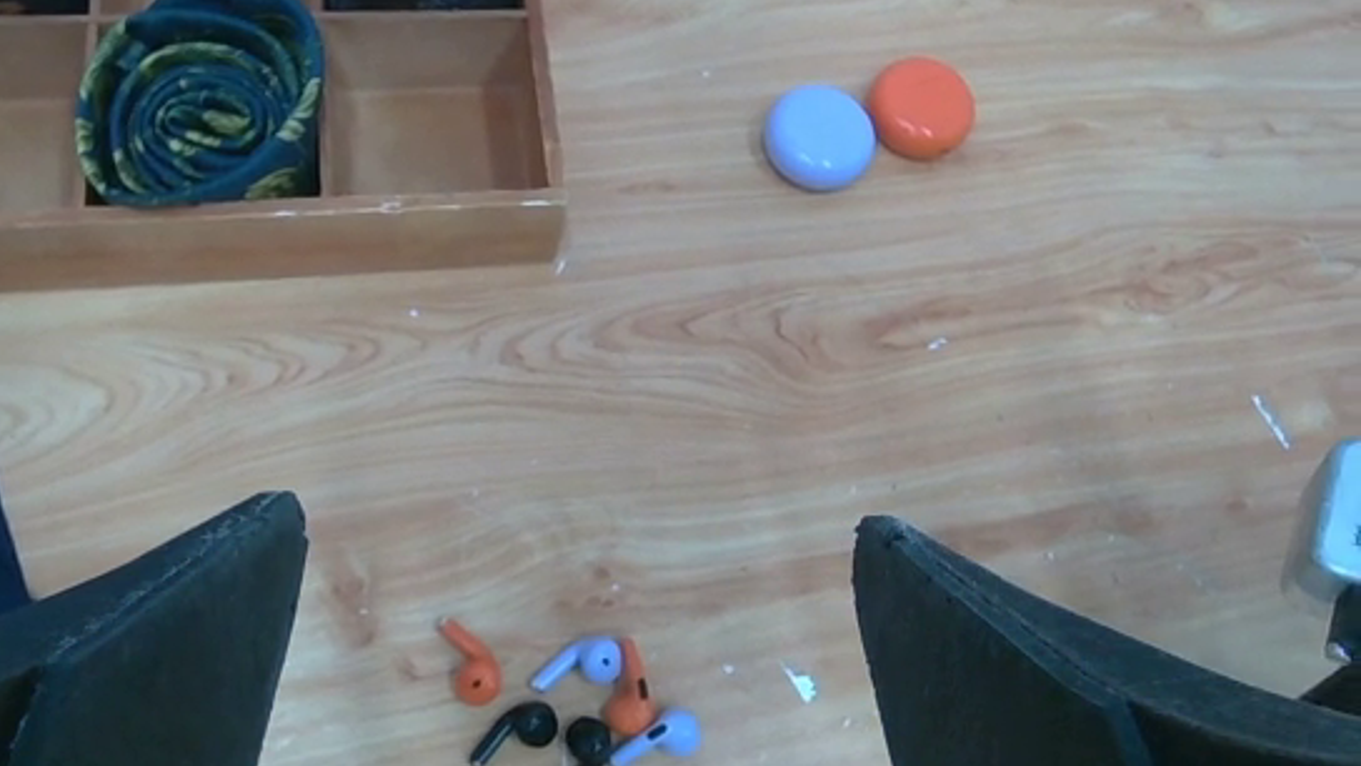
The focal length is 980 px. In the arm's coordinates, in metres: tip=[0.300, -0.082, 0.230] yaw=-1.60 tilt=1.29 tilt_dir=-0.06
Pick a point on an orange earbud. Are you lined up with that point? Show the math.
Orange earbud: at (479, 677)
Spot straight below the gripper: (505, 697)
Offset right in the picture: about -0.010 m
Offset up in the picture: about 0.006 m
Picture right, in the arm's axes = (cos(yaw), sin(yaw)) = (cos(-1.60), sin(-1.60)) = (-0.029, -1.000)
Picture up, in the arm's axes = (-sin(yaw), cos(yaw)) = (1.000, -0.029)
Move = offset right * picture right + offset up * picture up = -0.010 * (-0.029, -1.000) + 0.006 * (1.000, -0.029) = (0.006, 0.010) m
Target = tip + move = (0.300, -0.082) + (0.006, 0.010) = (0.306, -0.072) m
Length of the move = sqrt(0.006^2 + 0.010^2) = 0.012 m
Lined up (within 0.02 m)? 0.012 < 0.02, so yes
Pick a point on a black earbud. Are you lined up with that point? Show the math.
Black earbud: at (536, 727)
Spot straight below the gripper: (505, 697)
Offset right in the picture: about 0.011 m
Offset up in the picture: about -0.010 m
Picture right, in the arm's axes = (cos(yaw), sin(yaw)) = (cos(-1.60), sin(-1.60)) = (-0.029, -1.000)
Picture up, in the arm's axes = (-sin(yaw), cos(yaw)) = (1.000, -0.029)
Move = offset right * picture right + offset up * picture up = 0.011 * (-0.029, -1.000) + (-0.010) * (1.000, -0.029) = (-0.010, -0.011) m
Target = tip + move = (0.300, -0.082) + (-0.010, -0.011) = (0.290, -0.093) m
Length of the move = sqrt((-0.010)^2 + (-0.011)^2) = 0.015 m
Lined up (within 0.02 m)? 0.015 < 0.02, so yes
